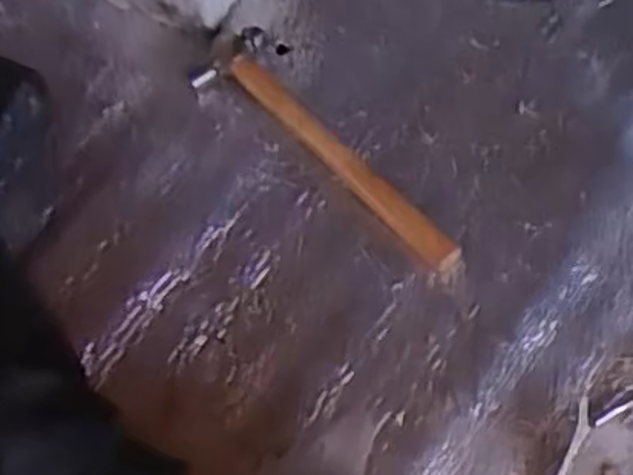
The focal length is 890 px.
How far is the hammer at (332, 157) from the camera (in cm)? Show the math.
Opposite edges: (209, 60), (461, 253)
True size parallel to the image plane: about 24.5 cm
Size in the image = sqrt((461 - 209)^2 + (253 - 60)^2) = 317 px
Distance = focal length * true size / size in the image = 890 * 24.5 / 317 = 68.8 cm
